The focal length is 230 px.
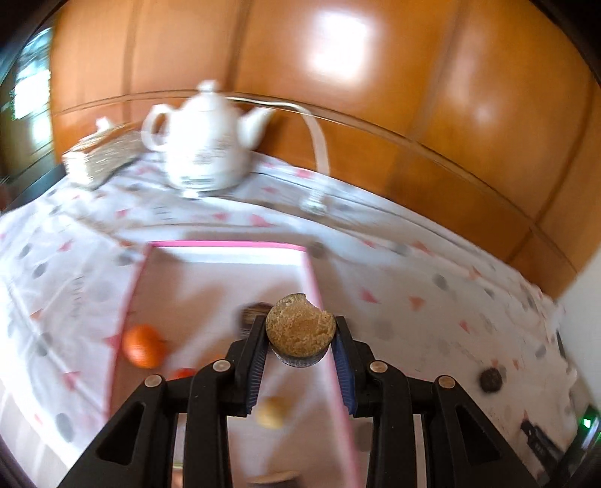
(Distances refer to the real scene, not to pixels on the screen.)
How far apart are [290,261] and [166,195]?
0.255 m

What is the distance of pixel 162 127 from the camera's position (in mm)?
462

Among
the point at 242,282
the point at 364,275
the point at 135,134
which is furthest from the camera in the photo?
the point at 135,134

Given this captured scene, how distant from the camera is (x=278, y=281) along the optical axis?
0.263 metres

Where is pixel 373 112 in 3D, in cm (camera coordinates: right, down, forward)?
(13.4, -26.8, 33.6)

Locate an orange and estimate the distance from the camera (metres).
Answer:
(145, 345), 0.145 metres

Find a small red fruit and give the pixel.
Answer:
[183,372]

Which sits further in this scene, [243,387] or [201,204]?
[201,204]

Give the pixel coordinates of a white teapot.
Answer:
[207,139]

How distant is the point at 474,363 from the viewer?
241mm

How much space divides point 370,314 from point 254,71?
0.473 metres

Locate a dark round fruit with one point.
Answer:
[491, 380]

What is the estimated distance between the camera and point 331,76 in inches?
12.21

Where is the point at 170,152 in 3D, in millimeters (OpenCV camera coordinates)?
(-212, -179, 308)

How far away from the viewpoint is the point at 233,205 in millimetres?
337

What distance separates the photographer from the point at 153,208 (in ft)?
1.025

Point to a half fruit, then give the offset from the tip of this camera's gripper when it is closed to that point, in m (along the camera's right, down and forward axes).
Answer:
[301,330], offset (0.001, -0.002, -0.026)

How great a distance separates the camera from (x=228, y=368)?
70 millimetres

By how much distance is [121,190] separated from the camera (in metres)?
0.332

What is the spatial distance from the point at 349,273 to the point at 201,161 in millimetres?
278

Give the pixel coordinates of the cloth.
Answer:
[432, 285]

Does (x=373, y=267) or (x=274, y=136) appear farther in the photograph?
(x=274, y=136)

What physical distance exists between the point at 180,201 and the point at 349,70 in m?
0.370
